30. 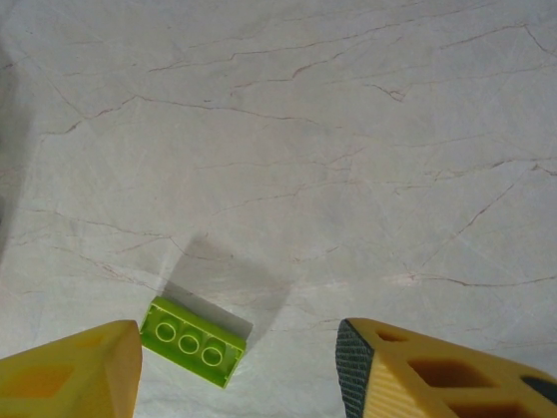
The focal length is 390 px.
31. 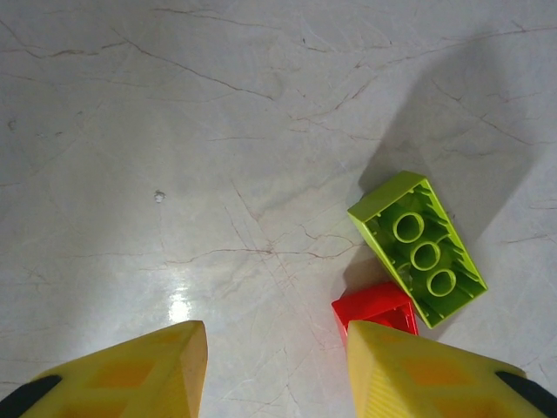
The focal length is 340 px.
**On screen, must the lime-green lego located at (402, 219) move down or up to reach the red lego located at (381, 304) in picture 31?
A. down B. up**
A

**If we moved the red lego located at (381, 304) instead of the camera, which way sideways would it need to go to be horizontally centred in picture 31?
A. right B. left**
B

